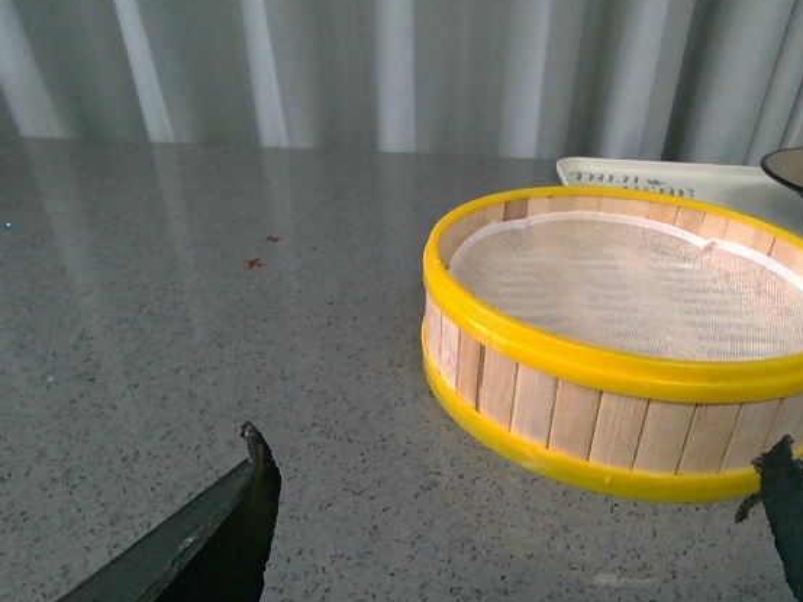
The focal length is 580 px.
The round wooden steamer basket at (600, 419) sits 13.0 centimetres from the gripper's fingertips.
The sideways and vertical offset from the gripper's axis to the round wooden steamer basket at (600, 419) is 4.5 centimetres to the right and 6.7 centimetres down.
